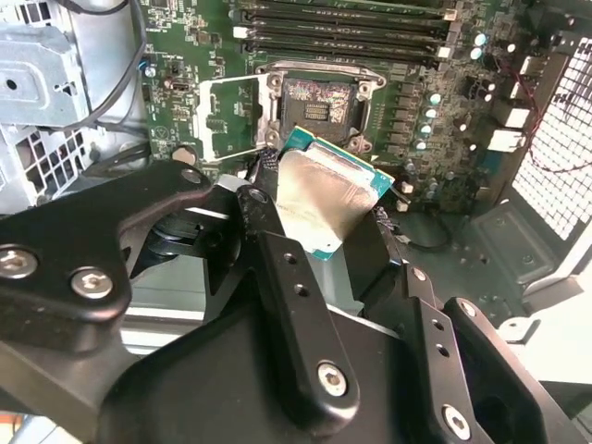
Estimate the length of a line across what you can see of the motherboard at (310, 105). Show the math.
Actual size ≈ 29.9 cm
Edge pixels: (146, 105), (525, 105)
Size in pixels = 525 - 146 = 379 px
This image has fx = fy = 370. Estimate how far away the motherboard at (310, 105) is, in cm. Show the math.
Distance = focal length × actual size / size in pixels = 370 × 29.9 / 379 = 29.2 cm
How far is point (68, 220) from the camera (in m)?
0.069
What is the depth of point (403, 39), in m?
0.269
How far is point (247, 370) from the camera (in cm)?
6.4
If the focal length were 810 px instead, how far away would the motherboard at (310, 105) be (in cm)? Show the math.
Distance = focal length × actual size / size in pixels = 810 × 29.9 / 379 = 63.9 cm
